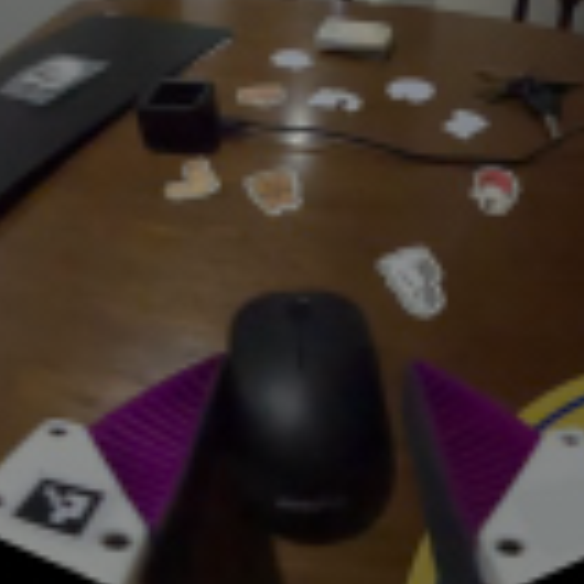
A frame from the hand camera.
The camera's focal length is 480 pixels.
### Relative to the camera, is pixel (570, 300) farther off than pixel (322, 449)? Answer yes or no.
Yes.

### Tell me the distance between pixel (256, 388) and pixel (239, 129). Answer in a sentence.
I get 0.230 metres.

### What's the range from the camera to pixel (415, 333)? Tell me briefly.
About 0.228 metres.

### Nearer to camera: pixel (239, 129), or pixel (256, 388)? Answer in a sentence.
Pretty sure it's pixel (256, 388).

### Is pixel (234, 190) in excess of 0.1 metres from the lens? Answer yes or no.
Yes.

